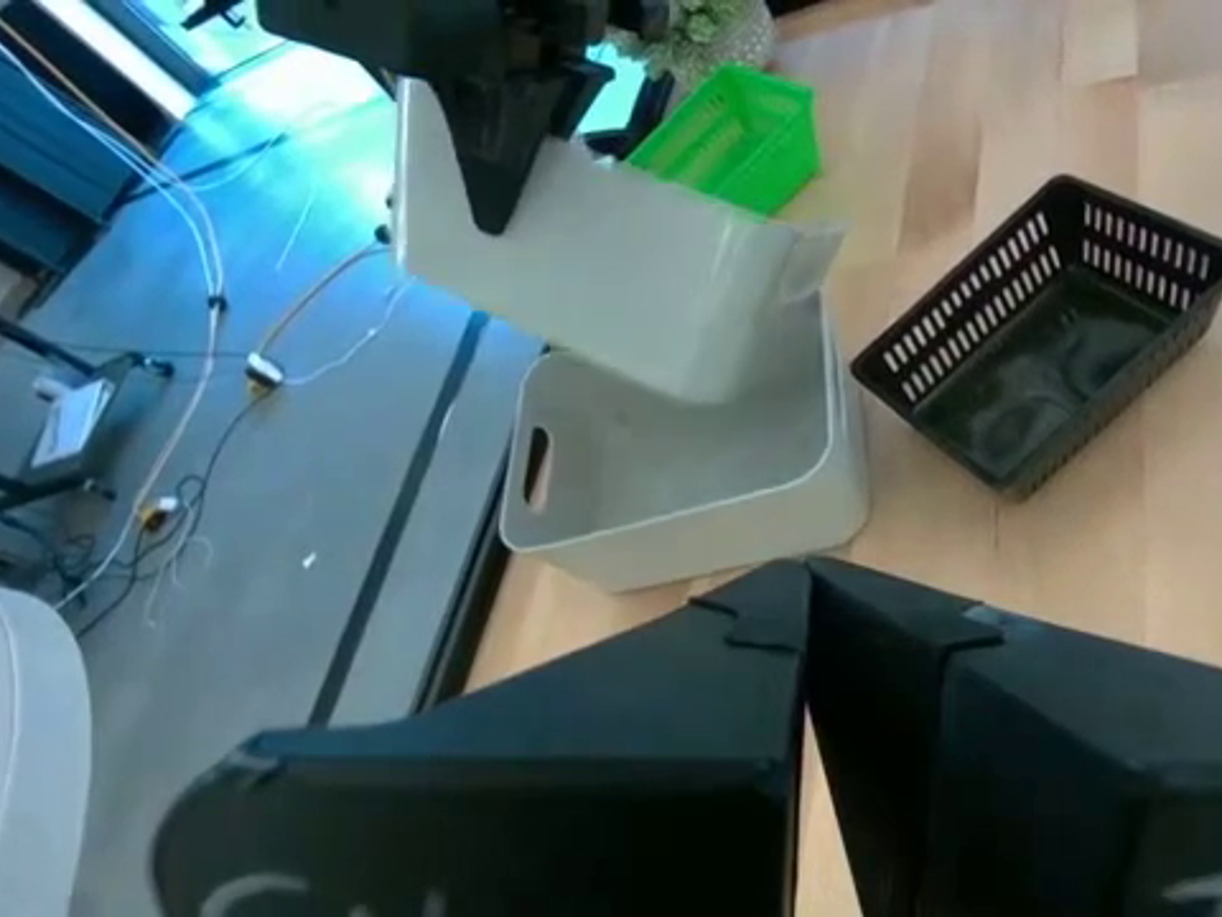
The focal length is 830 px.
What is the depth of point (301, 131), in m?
3.178
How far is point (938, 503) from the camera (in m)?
0.433
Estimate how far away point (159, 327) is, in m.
2.923
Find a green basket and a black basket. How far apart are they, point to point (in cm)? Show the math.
Green basket: pixel (759, 174), depth ~ 56.6 cm
Black basket: pixel (1078, 301), depth ~ 44.7 cm
Gap across the image ~ 20.1 cm
Depth gap = 56.6 - 44.7 = 11.9 cm
Straight-line distance = sqrt(gap across the image**2 + depth gap**2) = sqrt(20.1**2 + 11.9**2) = 23.4 cm
